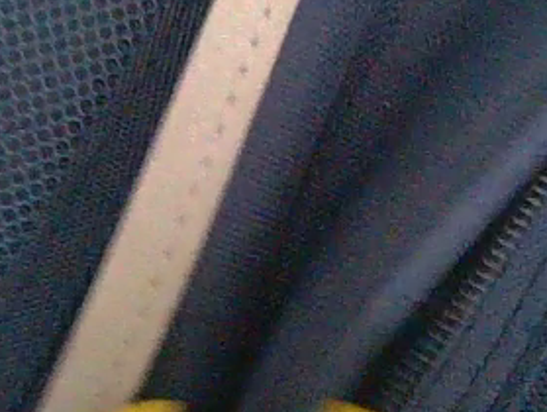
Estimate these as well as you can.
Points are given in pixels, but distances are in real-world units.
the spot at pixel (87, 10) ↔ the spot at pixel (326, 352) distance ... 5.2 centimeters
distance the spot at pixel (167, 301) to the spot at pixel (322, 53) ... 3.3 centimeters
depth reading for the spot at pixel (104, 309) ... 8.6 centimeters
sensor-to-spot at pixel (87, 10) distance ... 9.7 centimeters
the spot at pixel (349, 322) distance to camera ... 8.1 centimeters
